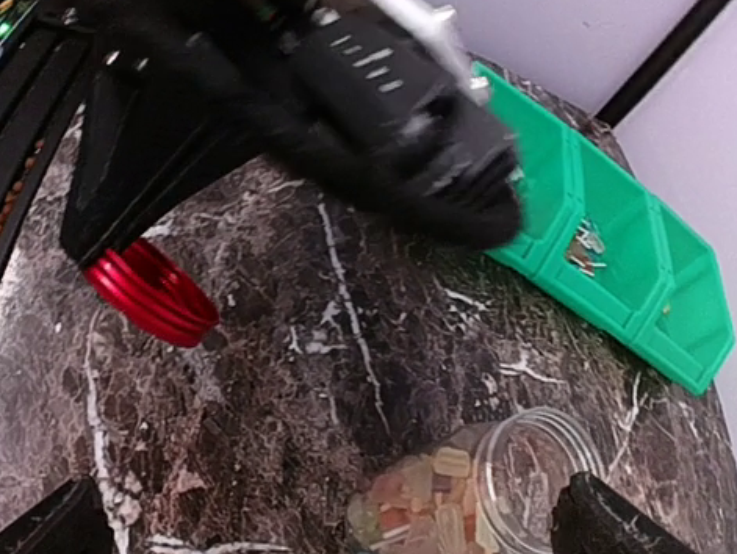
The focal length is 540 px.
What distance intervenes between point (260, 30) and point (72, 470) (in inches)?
8.54

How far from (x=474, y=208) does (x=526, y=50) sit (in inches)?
30.00

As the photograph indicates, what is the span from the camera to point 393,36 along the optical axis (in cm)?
10.1

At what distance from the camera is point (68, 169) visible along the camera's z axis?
30.4 centimetres

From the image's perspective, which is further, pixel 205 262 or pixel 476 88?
pixel 205 262

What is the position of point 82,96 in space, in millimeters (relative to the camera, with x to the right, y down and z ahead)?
(-210, -131, 339)

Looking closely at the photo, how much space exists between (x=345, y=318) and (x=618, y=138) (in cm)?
70.0

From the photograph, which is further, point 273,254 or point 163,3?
point 273,254

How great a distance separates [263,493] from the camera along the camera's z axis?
0.265 meters

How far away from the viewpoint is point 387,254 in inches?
15.75

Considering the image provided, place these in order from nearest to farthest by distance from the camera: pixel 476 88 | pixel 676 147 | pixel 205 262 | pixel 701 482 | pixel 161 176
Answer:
pixel 476 88 < pixel 161 176 < pixel 205 262 < pixel 701 482 < pixel 676 147

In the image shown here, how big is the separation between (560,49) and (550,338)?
0.529 metres

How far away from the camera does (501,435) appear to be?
0.659 ft

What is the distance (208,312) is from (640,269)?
0.424 m

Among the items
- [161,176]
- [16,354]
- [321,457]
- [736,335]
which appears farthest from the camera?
[736,335]

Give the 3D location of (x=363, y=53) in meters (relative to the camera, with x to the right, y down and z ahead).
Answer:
(-0.001, -0.045, 0.101)

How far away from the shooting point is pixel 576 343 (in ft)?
1.490

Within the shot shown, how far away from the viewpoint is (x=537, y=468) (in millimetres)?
204

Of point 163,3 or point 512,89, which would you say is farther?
point 512,89

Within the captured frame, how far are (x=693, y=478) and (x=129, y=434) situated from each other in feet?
1.633

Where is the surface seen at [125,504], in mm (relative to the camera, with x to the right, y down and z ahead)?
(-115, 113, 227)

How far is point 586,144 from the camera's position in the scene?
502 millimetres

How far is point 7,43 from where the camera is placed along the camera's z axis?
1.069 feet
